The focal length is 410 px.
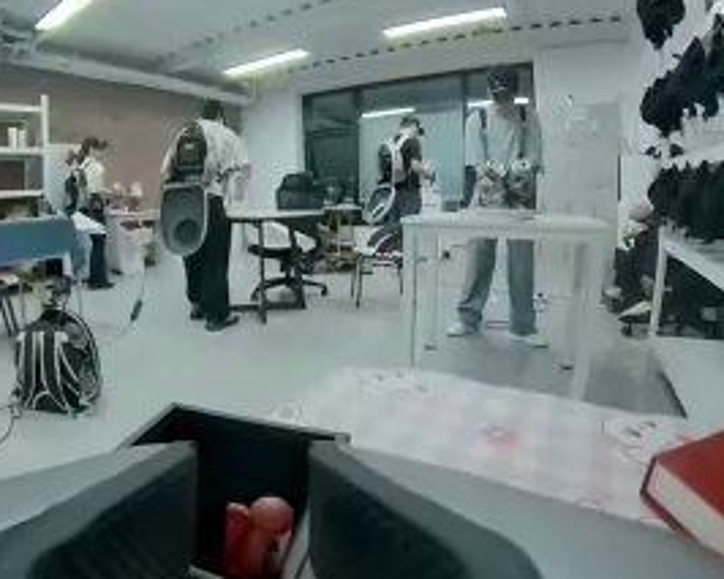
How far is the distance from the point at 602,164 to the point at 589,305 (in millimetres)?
3648

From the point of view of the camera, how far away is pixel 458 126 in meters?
5.034

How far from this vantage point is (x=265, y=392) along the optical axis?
1.910m

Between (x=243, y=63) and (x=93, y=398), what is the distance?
4352 mm

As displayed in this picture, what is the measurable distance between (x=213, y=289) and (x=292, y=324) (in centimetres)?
61.1

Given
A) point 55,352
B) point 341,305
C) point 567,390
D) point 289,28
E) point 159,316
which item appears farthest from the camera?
point 289,28

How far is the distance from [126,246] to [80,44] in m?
2.609

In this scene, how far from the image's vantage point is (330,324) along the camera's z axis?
9.515ft

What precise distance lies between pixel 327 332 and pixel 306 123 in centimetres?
347.4

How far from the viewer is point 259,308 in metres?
2.999

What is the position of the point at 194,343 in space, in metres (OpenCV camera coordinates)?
(-1.032, 0.362, 2.432)

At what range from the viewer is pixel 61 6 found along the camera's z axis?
222.3cm

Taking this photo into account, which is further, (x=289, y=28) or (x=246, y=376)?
(x=289, y=28)

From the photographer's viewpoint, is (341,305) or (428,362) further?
(341,305)

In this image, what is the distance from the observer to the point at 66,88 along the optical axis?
11.906 ft

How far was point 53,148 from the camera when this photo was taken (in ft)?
10.794

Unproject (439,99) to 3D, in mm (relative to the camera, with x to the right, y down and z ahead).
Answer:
(1059, -2361, 4980)

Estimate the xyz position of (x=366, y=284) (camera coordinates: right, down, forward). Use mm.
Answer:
(44, -51, 4068)

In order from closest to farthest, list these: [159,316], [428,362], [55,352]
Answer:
[55,352], [428,362], [159,316]

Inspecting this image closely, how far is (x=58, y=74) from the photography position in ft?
11.516

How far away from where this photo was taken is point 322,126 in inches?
200.54

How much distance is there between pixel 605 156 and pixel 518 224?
368.6 centimetres

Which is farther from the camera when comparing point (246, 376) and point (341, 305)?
point (341, 305)
